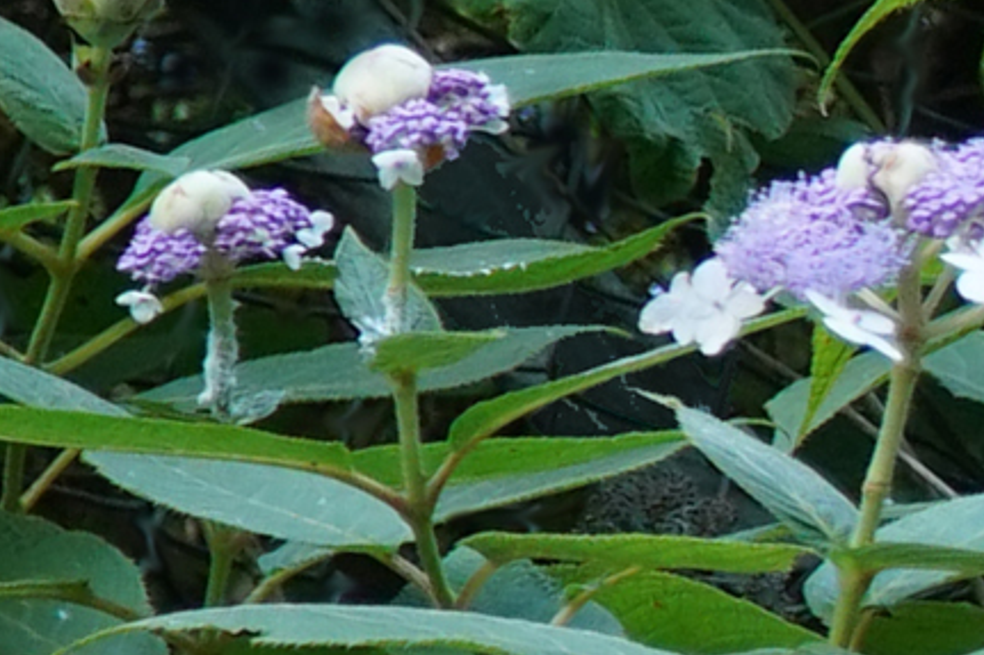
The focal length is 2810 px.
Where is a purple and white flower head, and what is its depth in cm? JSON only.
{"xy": [213, 233], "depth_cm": 64.4}
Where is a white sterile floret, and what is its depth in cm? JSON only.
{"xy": [702, 309], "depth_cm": 58.1}
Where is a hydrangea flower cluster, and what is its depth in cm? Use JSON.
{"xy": [896, 224], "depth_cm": 56.3}
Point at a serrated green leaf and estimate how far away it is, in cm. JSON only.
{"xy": [416, 633], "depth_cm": 53.8}
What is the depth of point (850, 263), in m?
0.557
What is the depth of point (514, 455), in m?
0.656
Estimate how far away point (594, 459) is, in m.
0.669
